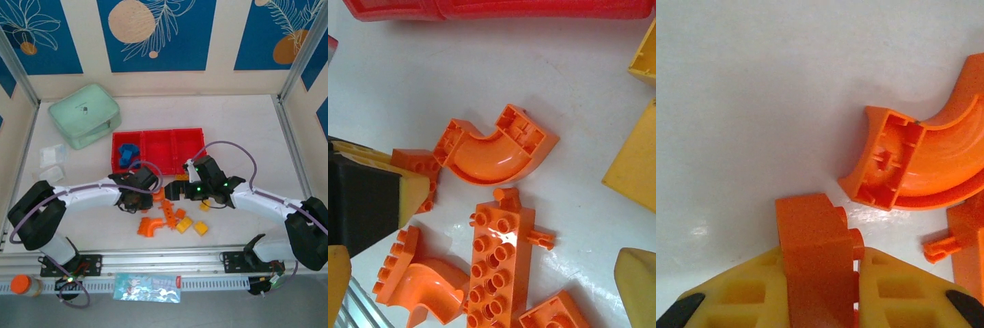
In gripper coordinates, how is the studded orange plate at (x=497, y=267) offset from the fingertips, in millimeters? 9 millimeters right, 53 millimeters down, 45 millimeters forward.
